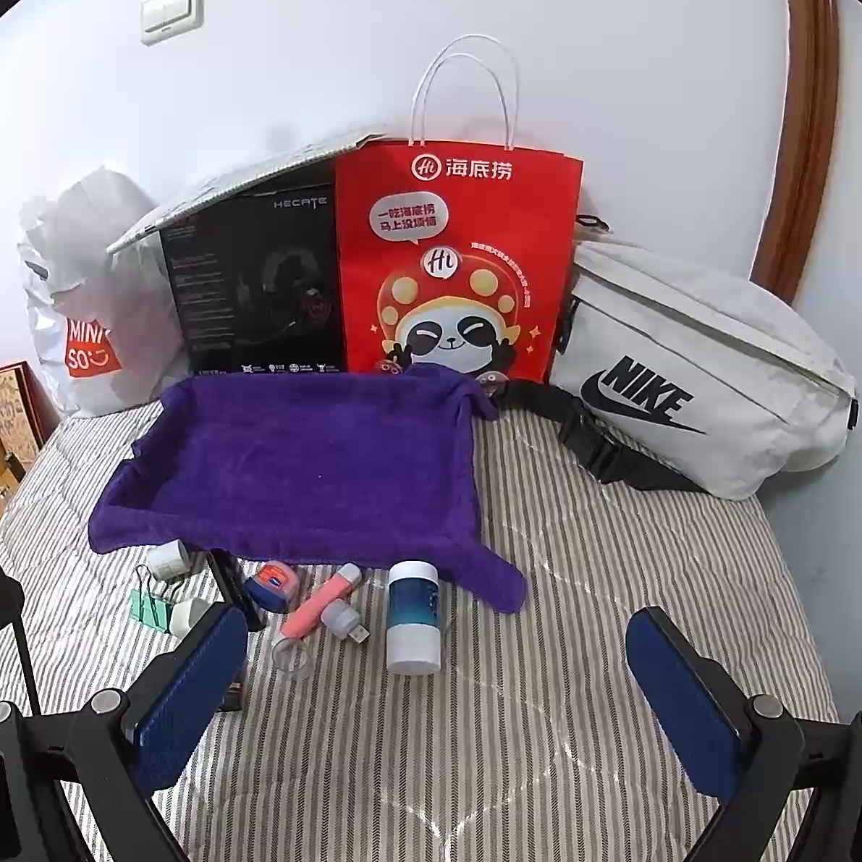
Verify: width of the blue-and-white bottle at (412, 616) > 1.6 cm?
Yes.
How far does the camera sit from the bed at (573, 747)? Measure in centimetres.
Approximately 25 cm.
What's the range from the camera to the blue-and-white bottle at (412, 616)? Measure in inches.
Approximately 11 in.
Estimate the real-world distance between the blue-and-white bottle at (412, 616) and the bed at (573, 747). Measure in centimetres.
Approximately 14 cm.
